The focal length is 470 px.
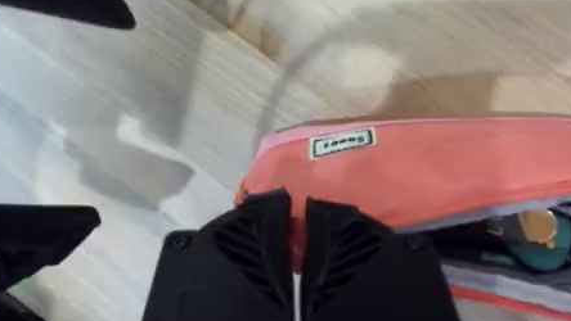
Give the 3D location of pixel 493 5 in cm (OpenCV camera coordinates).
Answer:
(12.1, -9.0, 27.2)

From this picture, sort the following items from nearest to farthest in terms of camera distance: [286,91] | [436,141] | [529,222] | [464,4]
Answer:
[436,141] < [529,222] < [464,4] < [286,91]

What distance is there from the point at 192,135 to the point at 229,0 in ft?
0.307

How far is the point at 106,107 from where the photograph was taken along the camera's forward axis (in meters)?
0.340

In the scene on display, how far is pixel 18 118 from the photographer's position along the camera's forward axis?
0.357 meters

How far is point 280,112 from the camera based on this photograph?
313 mm

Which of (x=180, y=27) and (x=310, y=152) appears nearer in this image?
(x=310, y=152)

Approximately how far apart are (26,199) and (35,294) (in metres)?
0.083

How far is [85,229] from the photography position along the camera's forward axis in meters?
0.233

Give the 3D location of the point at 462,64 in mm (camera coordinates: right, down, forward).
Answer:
(107, -58, 283)

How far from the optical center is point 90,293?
37.9 centimetres

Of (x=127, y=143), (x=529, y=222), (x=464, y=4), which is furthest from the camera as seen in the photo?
(x=127, y=143)

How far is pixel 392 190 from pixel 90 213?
148 millimetres

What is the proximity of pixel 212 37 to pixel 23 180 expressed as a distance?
0.191 meters

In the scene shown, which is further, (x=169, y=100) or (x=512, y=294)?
(x=169, y=100)

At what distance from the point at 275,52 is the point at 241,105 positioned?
0.141 ft

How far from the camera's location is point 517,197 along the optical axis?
20.5 cm

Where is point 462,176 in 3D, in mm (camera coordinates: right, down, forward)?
(79, 7, 209)

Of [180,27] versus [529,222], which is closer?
[529,222]

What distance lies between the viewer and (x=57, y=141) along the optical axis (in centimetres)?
35.4

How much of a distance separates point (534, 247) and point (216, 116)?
0.690 feet

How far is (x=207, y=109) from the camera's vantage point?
324 mm

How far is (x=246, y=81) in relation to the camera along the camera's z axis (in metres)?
0.314
